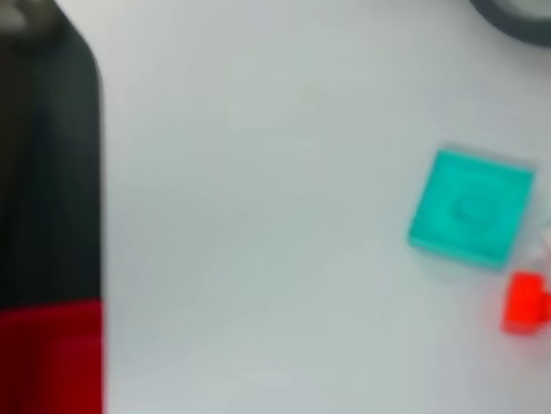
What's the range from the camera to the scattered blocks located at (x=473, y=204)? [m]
0.303 metres
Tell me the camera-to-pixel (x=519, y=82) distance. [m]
0.321 metres
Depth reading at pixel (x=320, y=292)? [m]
0.308 metres
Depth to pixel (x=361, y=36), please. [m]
0.337 metres
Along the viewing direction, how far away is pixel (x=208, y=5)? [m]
0.353 metres
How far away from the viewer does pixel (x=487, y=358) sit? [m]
0.292 metres
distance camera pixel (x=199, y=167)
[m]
0.331 metres
